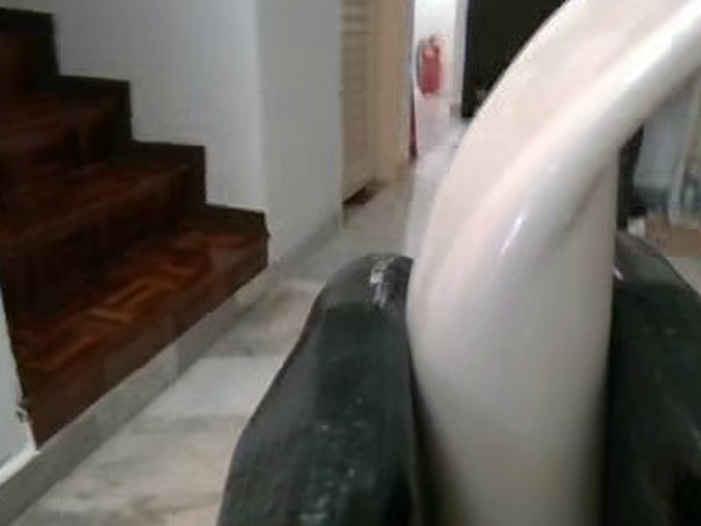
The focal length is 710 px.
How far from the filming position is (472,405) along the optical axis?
0.211ft

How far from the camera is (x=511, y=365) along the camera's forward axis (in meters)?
0.06

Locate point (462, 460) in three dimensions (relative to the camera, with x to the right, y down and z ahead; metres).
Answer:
(0.011, 0.019, 0.067)

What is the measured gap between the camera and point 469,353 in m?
0.06

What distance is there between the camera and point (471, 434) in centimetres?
6.6

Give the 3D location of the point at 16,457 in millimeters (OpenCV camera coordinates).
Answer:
(-510, 298, 1098)

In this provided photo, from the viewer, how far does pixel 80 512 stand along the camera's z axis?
44.58 inches

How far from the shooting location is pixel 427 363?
0.219ft

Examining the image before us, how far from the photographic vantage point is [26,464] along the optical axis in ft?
3.65

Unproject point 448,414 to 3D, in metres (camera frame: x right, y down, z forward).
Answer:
(0.009, 0.014, 0.066)

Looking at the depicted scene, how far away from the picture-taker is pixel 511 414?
0.06 m

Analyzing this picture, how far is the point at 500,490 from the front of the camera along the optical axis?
67 millimetres
